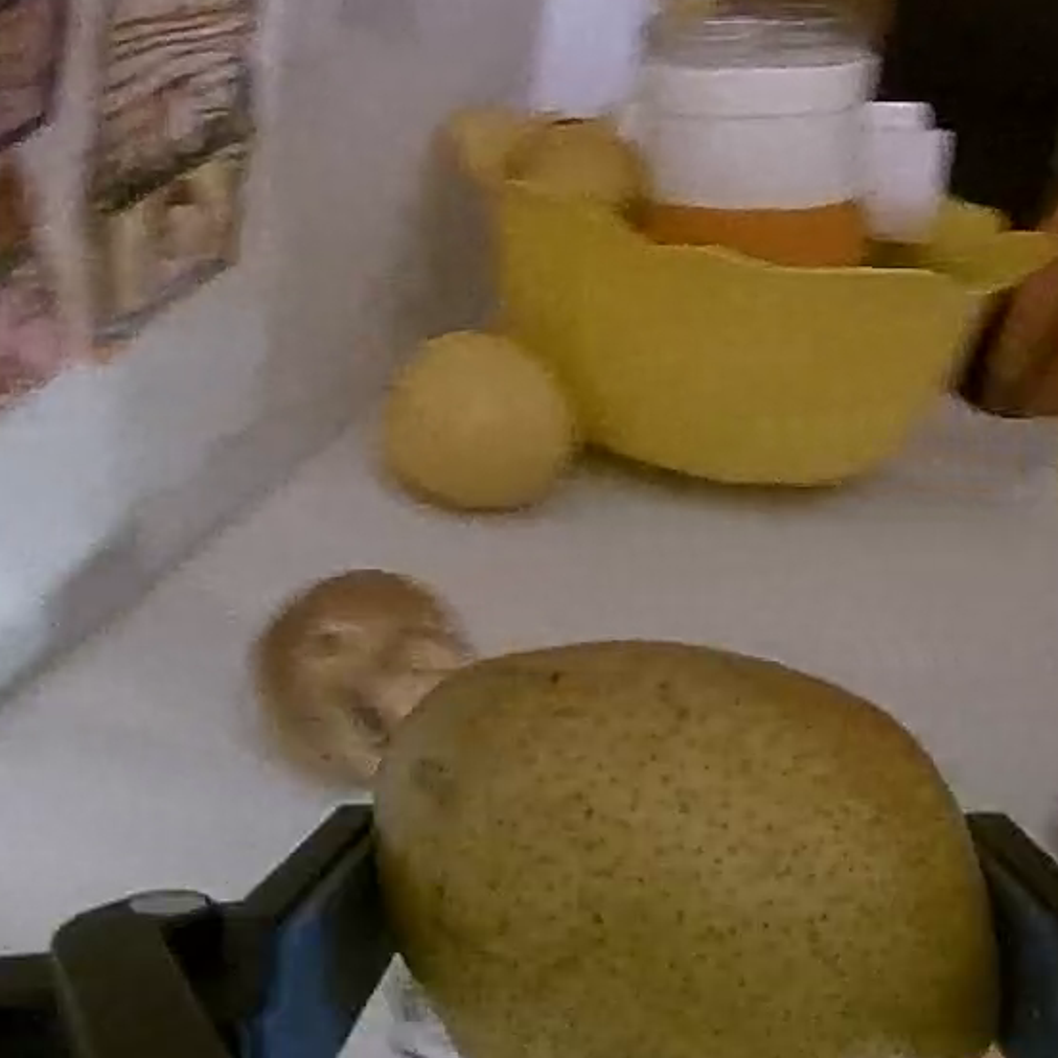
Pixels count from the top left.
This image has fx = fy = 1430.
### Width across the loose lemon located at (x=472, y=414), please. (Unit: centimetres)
Approx. 6.2cm

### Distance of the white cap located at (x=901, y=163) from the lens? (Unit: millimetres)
Approx. 530mm

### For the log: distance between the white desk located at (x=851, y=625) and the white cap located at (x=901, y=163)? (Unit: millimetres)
Approx. 194mm

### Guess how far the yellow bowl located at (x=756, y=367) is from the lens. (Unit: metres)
Approx. 0.456m

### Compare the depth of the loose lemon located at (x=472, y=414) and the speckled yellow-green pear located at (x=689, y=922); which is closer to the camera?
The speckled yellow-green pear

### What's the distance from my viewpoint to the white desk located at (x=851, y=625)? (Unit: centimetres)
Approx. 43.8cm

